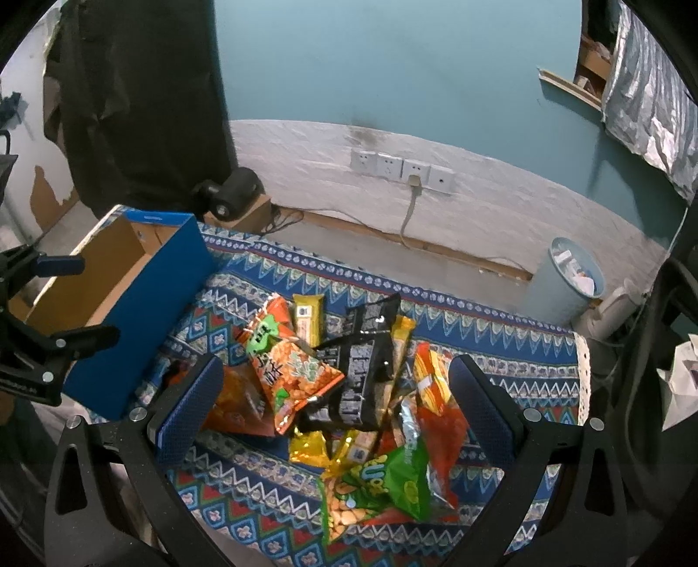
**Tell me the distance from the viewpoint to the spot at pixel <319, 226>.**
~105.3 cm

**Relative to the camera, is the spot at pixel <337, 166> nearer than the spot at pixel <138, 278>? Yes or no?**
No

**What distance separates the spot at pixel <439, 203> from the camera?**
~81.6 cm

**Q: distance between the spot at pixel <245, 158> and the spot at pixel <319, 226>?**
~42.1 cm

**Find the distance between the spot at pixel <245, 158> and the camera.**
~96.1 cm

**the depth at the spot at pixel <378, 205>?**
~92.0 cm

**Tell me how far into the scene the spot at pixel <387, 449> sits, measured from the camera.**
~24.3 cm

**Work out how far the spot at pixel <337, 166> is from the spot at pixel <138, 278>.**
~75.6 cm

